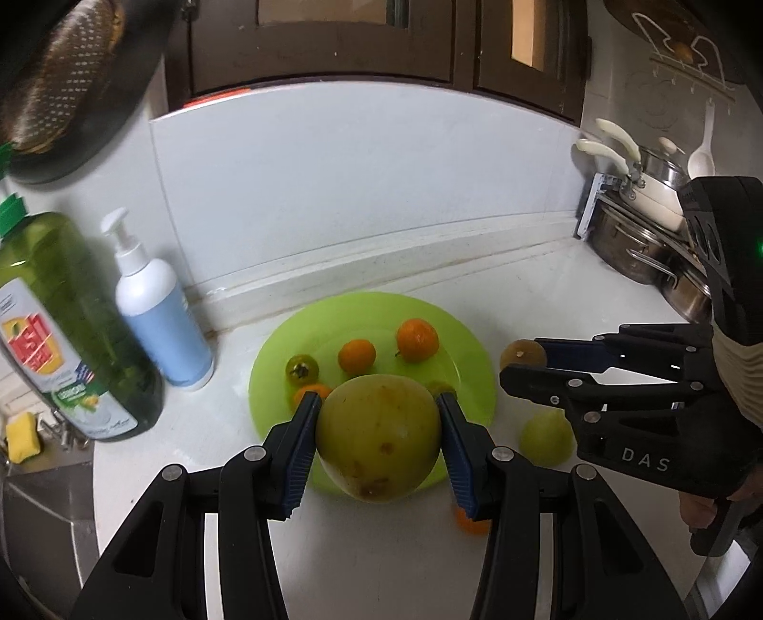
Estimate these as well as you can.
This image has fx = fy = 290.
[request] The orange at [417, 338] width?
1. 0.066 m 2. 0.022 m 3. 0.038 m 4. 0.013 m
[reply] 3
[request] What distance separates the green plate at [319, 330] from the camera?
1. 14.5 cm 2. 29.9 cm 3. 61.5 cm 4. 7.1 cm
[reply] 2
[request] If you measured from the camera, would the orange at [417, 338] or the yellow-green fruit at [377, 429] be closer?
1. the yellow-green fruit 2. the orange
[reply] 1
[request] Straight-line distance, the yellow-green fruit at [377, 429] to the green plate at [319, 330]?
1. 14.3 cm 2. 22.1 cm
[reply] 2
